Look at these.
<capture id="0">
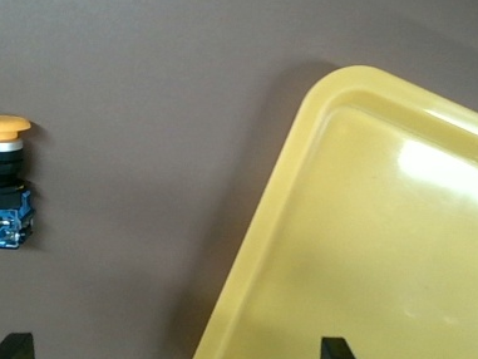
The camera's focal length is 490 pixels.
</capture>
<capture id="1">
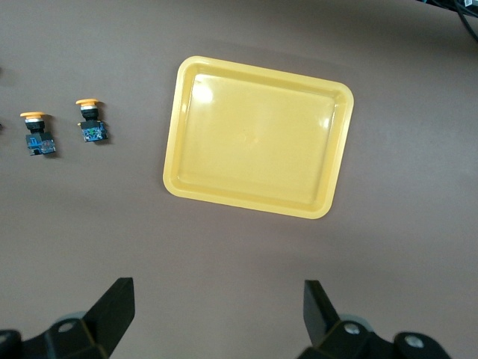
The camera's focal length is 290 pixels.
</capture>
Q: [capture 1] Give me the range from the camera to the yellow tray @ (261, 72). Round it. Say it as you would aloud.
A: Fifty-four centimetres.
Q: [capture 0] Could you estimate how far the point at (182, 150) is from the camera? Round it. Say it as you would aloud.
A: Thirty-two centimetres.
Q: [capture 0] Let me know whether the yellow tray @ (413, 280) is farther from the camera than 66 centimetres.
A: No.
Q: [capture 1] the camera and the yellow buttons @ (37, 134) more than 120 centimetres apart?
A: No.
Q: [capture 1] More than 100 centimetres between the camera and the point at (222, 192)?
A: No.
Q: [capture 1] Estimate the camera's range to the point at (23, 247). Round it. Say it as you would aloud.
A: Sixty centimetres.
